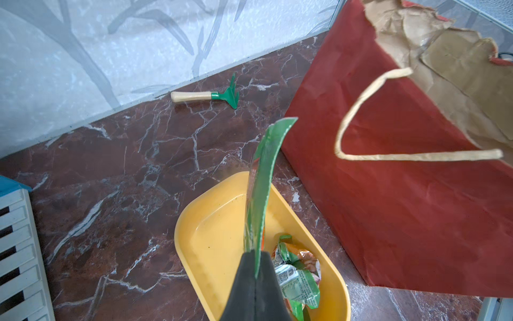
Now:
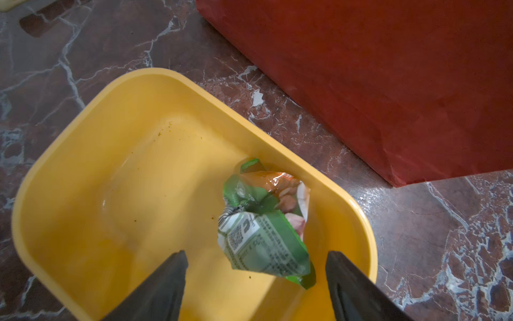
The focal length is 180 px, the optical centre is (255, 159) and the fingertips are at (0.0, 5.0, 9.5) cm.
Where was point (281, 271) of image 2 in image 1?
[305, 300]
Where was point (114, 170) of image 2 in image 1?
[208, 211]
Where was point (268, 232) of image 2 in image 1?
[302, 278]
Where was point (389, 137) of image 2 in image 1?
[367, 252]
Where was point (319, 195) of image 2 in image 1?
[325, 272]
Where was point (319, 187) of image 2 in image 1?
[326, 267]
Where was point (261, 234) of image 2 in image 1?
[298, 279]
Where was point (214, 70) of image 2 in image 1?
[275, 172]
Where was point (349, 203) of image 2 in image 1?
[342, 283]
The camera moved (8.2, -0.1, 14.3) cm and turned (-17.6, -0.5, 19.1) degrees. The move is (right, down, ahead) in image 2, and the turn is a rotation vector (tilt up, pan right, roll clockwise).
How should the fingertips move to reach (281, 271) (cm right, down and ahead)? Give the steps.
Match in image 1: (305, 300)
Lens distortion: small, but non-square pixels can throw off triangulation
Depth ≈ 9.9 cm
Right of the camera ≈ 1.4 cm
Down from the camera ≈ 5.8 cm
Offset = (right, down, depth) - fingertips = (1.4, 5.8, 9.9) - (0.0, 5.0, 9.5) = (1.4, 0.8, 0.4) cm
Between the fingers? yes
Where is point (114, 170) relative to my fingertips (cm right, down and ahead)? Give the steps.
Match in image 1: (208, 211)
Lens distortion: small
With the camera's turn undone = (208, 211) rotated by (17.6, 0.5, -19.1) degrees = (222, 167)
Parallax in x = 222 - 114 = 108 px
Pixels from centre = 222 - 255 = -33 px
Depth = (focal length · move right - pixels from centre · move ahead) / parallax = (180 · 8.2 - (-33) · 14.3) / 108 = (1476 - (-471.9)) / 108 = 1947.9 / 108 = 18.0 cm
Right of the camera = (x - centre x) · depth / focal length = (114 - 255) · 18.0 / 180 = -14.1 cm
Down from the camera = (y - centre y) · depth / focal length = (170 - 159) · 18.0 / 180 = 1.1 cm
Offset = (right, down, depth) - fingertips = (-14.1, 1.1, 18.0) - (0.0, 5.0, 9.5) = (-14.1, -3.9, 8.5) cm
Between the fingers? no
